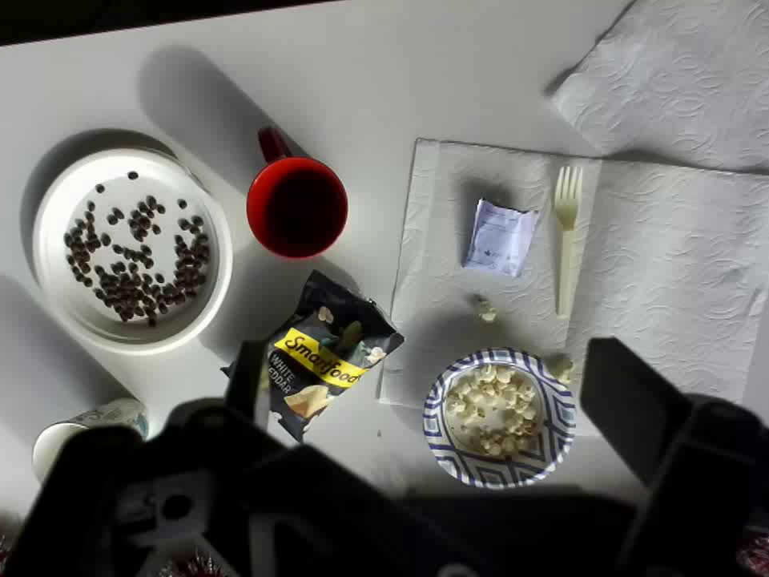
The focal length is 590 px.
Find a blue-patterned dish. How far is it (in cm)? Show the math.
Location: (521, 470)
Edges: (423, 418), (574, 418)
Size in the image = 574 - 423 = 151 px
Physical size: about 14.6 cm
Distance = focal length * physical size / size in the image = 590 * 14.6 / 151 = 57.0 cm
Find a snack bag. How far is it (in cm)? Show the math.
Location: (336, 337)
Edges: (286, 321), (350, 387)
Size in the image = sqrt((350 - 286)^2 + (387 - 321)^2) = 92 px
Physical size: about 9.1 cm
Distance = focal length * physical size / size in the image = 590 * 9.1 / 92 = 58.4 cm
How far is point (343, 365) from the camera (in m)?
0.574
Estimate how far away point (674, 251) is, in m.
0.572
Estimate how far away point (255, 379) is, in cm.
13.4
